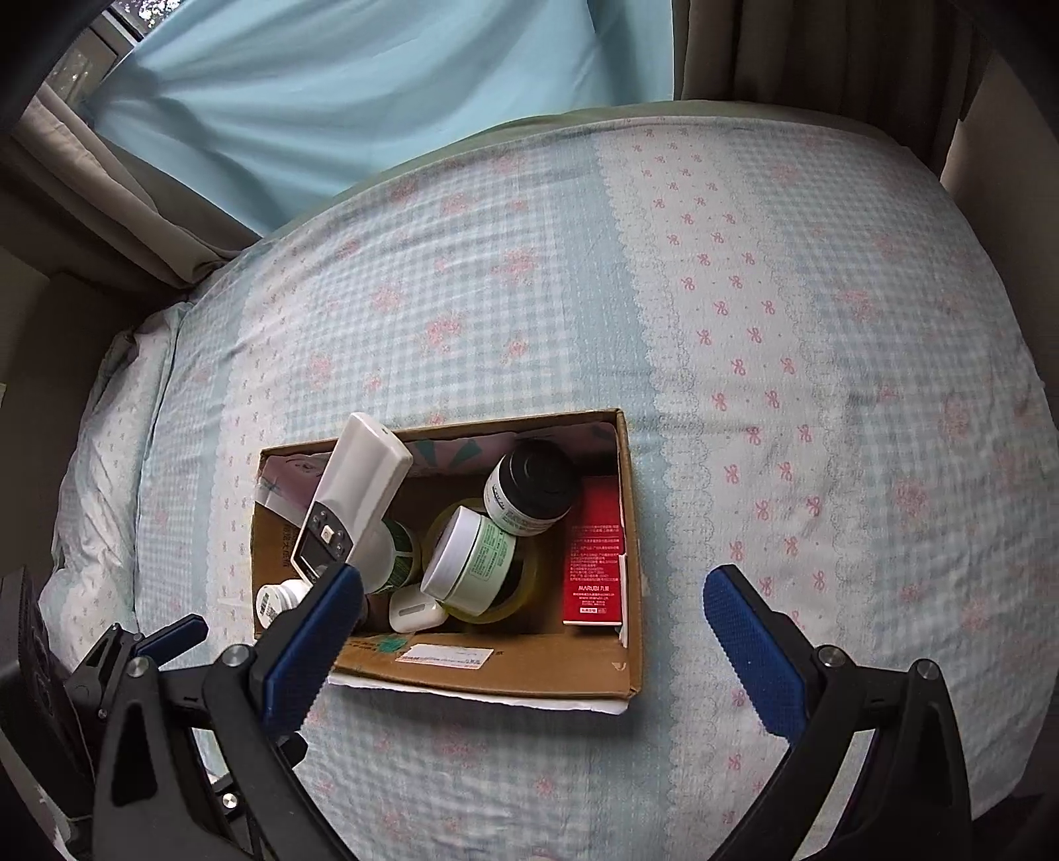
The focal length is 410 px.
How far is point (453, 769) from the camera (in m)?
0.281
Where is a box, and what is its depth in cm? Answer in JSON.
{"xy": [546, 659], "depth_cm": 24.3}
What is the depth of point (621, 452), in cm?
22.5
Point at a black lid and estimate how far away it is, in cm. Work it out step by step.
Position in the image: (538, 476)
Opposite edges: (512, 452), (568, 509)
Size in the image = √((568 − 512)² + (509 − 452)²) = 80 px
Real size ≈ 5.1 cm
Distance = focal length × real size ÷ size in the image = 410 × 5.1 ÷ 80 = 26.1 cm
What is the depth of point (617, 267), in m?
0.364
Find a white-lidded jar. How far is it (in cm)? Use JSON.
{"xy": [468, 566], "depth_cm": 24.5}
